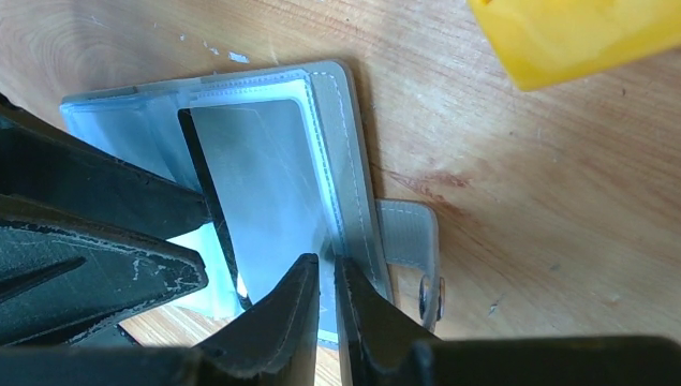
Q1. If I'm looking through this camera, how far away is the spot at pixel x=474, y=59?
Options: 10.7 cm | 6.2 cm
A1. 10.7 cm

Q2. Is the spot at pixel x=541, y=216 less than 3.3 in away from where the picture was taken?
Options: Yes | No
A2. No

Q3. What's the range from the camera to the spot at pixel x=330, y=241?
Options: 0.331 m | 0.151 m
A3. 0.151 m

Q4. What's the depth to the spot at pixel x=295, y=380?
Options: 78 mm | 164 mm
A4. 78 mm

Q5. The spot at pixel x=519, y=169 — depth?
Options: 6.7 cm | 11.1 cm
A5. 11.1 cm

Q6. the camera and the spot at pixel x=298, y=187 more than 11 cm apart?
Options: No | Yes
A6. Yes

